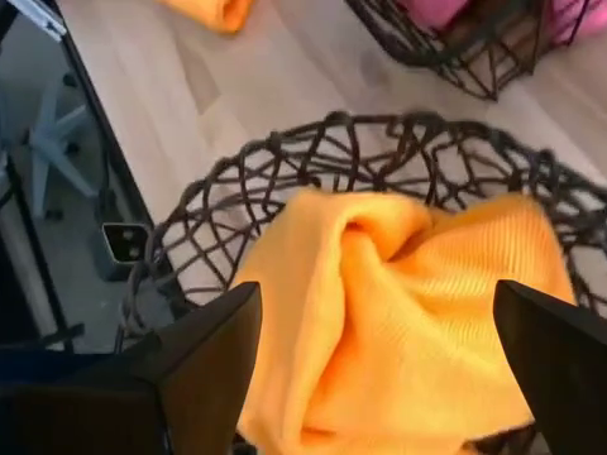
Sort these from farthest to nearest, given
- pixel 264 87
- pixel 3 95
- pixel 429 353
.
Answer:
pixel 3 95
pixel 264 87
pixel 429 353

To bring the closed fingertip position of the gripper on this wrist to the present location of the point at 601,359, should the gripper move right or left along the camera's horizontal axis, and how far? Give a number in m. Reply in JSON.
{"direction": "right", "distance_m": 0.028}

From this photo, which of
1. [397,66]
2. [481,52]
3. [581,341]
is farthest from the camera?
[397,66]

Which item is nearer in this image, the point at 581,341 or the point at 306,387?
the point at 581,341

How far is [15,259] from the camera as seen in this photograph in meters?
2.097

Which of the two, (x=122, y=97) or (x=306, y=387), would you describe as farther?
(x=122, y=97)

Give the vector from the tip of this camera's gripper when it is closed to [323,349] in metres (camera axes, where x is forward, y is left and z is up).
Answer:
(0.040, 0.014, -0.025)

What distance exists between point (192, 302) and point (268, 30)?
0.248 m

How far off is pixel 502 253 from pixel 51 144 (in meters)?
2.059

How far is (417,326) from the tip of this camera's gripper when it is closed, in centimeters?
3.9

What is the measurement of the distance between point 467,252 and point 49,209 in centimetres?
226.4

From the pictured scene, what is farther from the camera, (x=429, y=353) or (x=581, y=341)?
(x=429, y=353)

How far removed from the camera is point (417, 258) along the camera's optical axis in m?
0.158

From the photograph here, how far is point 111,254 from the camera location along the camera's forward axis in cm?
36.1

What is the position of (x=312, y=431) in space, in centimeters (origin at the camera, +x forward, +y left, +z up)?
(15.9, -0.4, -7.9)

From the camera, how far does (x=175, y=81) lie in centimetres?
41.9

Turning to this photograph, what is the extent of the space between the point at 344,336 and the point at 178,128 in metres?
0.320

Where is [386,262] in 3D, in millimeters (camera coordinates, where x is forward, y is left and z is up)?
(164, -34, -14)

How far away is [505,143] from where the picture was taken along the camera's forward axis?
14.8 centimetres

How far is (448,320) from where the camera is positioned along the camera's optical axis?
142 millimetres

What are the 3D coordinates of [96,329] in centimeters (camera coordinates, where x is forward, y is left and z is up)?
(181.4, 86.4, -42.9)

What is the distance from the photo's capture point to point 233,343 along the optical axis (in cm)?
8.7

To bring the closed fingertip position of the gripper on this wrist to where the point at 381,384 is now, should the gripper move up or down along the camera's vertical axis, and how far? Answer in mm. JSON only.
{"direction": "down", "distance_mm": 38}

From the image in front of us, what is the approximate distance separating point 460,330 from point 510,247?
0.036 m

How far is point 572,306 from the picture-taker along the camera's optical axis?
8.2cm

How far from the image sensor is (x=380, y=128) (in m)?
0.293

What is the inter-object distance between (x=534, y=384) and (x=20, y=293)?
2.359 m
